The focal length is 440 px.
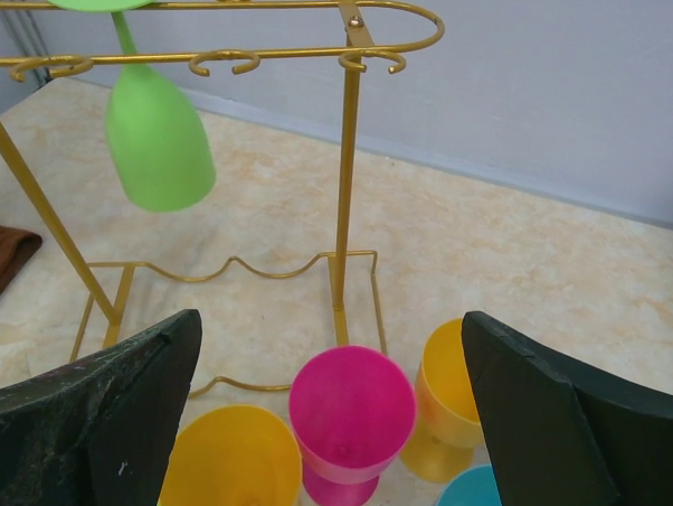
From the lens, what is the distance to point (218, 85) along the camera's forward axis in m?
0.772

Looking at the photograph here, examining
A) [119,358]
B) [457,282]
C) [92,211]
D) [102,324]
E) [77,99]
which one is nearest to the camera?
[119,358]

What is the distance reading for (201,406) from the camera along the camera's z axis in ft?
1.443

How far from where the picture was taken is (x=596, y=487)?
0.239 feet

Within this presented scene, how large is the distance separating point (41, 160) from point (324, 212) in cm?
44.3

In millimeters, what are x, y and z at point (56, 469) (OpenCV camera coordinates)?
(-47, 36, 73)

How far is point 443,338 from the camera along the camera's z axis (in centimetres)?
33.2

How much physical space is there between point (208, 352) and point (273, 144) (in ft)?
1.217

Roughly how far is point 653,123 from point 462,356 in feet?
1.526

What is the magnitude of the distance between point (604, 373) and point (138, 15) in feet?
2.776

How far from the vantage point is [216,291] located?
1.737 ft

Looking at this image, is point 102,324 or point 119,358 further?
point 102,324

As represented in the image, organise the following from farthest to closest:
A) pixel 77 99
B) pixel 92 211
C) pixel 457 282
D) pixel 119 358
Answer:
pixel 77 99 > pixel 92 211 > pixel 457 282 > pixel 119 358

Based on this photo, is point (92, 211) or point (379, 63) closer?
point (92, 211)

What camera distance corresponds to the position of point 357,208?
63.0 centimetres

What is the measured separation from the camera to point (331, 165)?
2.265ft

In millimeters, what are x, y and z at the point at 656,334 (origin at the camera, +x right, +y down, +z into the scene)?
(388, 98, 518)

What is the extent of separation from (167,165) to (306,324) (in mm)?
242

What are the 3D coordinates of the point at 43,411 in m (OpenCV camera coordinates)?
(-0.047, 0.026, 0.070)

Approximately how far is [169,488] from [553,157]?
654 millimetres

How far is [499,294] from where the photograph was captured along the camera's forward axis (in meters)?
0.544

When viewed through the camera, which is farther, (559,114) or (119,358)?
(559,114)

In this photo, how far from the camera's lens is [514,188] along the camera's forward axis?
0.684 meters
